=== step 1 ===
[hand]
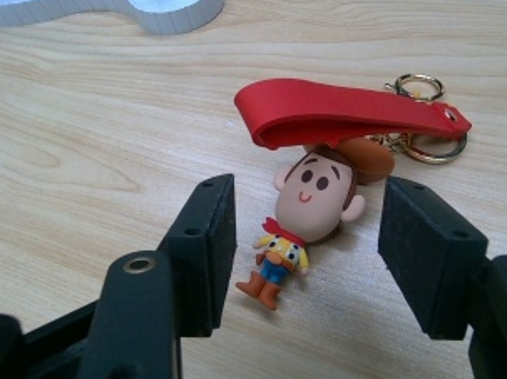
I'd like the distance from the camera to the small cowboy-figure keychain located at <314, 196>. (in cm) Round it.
13

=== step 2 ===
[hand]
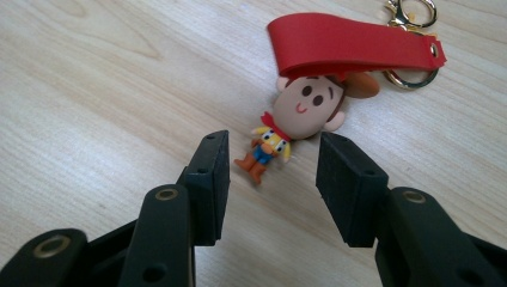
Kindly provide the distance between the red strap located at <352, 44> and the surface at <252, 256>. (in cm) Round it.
10

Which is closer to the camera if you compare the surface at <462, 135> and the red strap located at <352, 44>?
red strap located at <352, 44>

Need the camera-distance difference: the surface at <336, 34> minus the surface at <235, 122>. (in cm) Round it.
-5

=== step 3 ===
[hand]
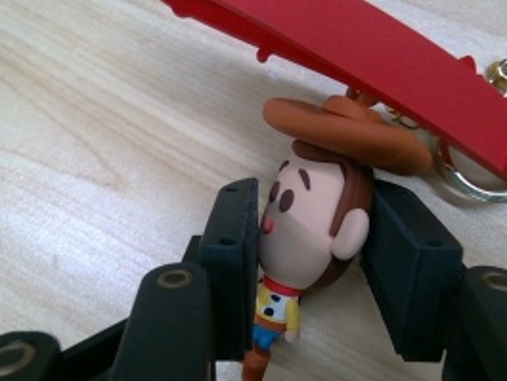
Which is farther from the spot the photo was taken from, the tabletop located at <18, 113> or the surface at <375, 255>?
tabletop located at <18, 113>

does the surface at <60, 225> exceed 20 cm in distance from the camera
no

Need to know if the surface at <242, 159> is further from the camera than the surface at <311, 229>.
yes

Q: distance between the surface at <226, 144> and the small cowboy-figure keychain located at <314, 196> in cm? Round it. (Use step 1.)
6

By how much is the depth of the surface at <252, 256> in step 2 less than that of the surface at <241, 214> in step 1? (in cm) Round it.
3

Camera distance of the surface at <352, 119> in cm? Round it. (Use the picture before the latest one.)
14

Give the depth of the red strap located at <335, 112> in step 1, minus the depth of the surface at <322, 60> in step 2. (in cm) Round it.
3

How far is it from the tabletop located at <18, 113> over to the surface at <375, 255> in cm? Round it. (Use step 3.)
11

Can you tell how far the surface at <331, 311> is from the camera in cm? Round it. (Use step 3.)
11

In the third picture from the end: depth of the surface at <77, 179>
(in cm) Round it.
18

